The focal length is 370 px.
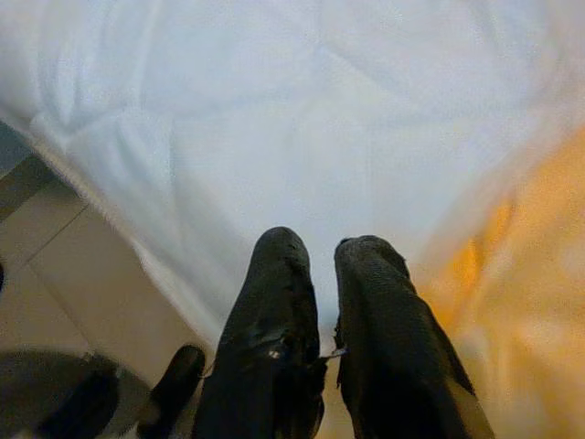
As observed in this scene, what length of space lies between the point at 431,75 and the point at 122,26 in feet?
0.631

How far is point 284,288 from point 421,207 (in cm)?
11.5

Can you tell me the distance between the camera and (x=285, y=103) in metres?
0.198

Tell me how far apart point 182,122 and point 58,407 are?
12.96 inches

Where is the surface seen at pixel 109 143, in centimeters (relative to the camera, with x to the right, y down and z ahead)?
(-10.4, -4.3, 21.0)

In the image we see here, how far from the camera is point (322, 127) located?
19.0 cm

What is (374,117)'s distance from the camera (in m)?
0.189

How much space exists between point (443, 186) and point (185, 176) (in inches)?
5.05

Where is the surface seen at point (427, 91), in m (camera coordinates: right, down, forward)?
(0.069, -0.065, 0.188)

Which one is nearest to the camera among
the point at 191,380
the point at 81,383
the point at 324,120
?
the point at 324,120

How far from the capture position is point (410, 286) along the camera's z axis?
0.073 metres

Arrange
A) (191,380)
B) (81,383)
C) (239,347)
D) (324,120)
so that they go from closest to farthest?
(239,347), (324,120), (81,383), (191,380)

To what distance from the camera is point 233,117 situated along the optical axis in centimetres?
20.1

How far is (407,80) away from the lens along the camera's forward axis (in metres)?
0.192

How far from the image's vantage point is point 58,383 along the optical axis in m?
0.374

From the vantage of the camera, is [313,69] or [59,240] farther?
[59,240]

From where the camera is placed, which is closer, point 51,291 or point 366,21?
point 366,21

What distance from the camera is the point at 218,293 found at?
176 millimetres

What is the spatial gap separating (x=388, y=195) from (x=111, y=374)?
41.6cm

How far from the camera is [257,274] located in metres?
0.077

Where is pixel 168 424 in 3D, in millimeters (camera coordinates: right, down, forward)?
(-216, 360, 646)

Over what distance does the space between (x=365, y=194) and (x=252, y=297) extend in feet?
0.376
